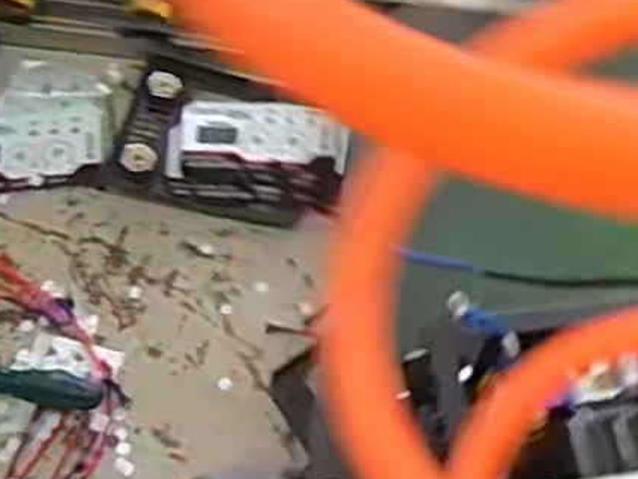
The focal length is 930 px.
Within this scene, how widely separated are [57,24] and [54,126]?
115 mm

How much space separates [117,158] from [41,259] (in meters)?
0.113

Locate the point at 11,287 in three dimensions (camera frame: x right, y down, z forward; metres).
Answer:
(-0.270, 0.040, 0.833)

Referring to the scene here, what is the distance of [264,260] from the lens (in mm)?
858

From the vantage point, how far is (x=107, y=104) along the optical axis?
896 millimetres

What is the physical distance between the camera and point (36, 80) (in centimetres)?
90.5

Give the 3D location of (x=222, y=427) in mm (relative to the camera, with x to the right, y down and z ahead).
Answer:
(-79, 154, 797)

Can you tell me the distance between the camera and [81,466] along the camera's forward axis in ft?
2.526

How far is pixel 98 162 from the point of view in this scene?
884 millimetres

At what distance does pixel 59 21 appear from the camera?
913mm

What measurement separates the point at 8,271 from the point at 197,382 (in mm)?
195

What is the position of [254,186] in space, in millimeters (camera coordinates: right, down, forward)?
(-60, -51, 873)

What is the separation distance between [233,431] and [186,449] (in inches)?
1.57

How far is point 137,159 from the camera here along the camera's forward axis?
872 millimetres

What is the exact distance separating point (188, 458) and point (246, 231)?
0.687ft

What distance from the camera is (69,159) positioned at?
87.8 cm

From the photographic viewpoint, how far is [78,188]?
2.883 feet

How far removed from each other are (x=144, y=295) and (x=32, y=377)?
11.6 centimetres
